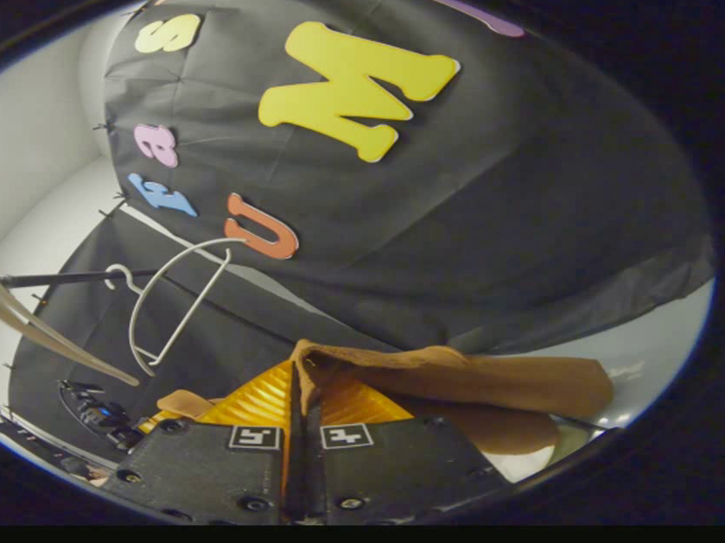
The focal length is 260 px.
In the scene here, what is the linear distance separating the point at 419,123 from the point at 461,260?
42.0 cm

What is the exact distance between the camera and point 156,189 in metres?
0.630

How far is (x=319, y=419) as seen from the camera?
0.270 feet

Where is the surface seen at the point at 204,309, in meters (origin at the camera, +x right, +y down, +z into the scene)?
(-0.595, 0.164, 0.859)

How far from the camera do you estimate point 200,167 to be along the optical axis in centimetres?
57.1

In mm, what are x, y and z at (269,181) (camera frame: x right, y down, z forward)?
(-223, -263, 597)

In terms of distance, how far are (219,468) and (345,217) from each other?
2.130ft

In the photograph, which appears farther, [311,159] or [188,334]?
[188,334]

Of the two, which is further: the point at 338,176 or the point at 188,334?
the point at 188,334

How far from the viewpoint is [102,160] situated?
81.9cm

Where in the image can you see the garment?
(480,382)

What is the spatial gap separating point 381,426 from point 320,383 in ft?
0.154

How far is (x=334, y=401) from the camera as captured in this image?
3.84 inches

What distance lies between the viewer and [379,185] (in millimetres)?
568

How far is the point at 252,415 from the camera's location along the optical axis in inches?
3.10

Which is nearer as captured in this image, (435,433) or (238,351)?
(435,433)

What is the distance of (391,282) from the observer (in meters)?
0.796

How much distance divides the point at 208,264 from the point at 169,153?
458 mm
